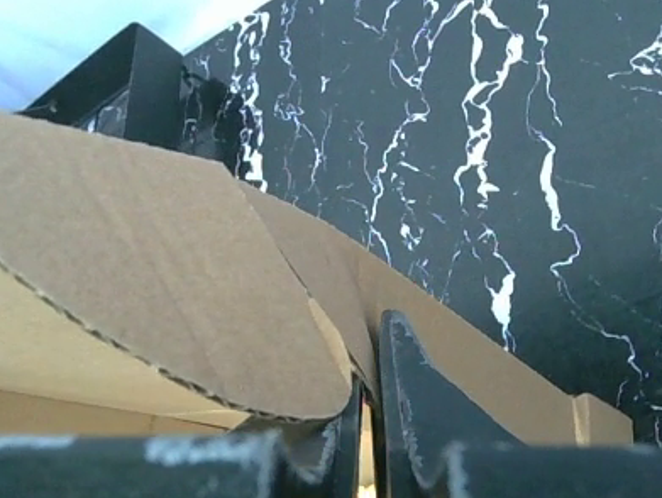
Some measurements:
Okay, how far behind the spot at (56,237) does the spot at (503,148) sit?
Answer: That's about 30.2cm.
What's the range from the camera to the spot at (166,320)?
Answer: Depth: 8.1cm.
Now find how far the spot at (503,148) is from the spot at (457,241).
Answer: Around 6.1cm.
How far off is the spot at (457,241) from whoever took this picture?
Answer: Its depth is about 37.6cm.
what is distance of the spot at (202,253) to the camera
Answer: 9.4cm from the camera.
